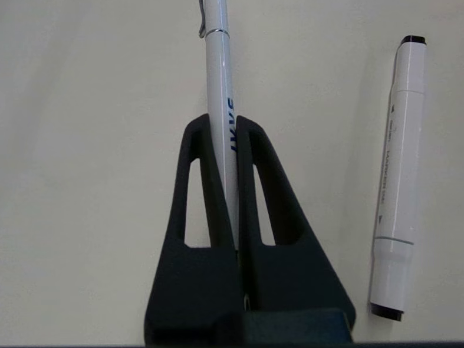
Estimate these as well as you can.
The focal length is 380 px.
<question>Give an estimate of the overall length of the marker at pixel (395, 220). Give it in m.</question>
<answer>0.150m</answer>
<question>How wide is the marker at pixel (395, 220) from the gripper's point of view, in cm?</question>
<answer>1.7cm</answer>
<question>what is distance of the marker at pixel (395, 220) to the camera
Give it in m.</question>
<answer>0.187m</answer>
